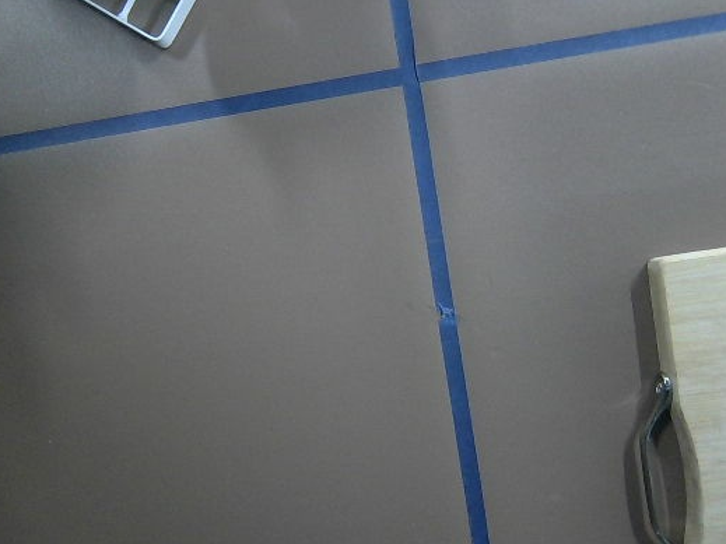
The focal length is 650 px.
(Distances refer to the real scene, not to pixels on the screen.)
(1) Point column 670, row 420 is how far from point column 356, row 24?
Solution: Roughly 27.7 centimeters.
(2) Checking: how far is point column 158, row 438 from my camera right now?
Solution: About 36.7 centimeters.
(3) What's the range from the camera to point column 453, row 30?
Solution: I'd say 36.2 centimeters.
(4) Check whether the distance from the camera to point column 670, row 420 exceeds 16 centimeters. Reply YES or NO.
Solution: YES
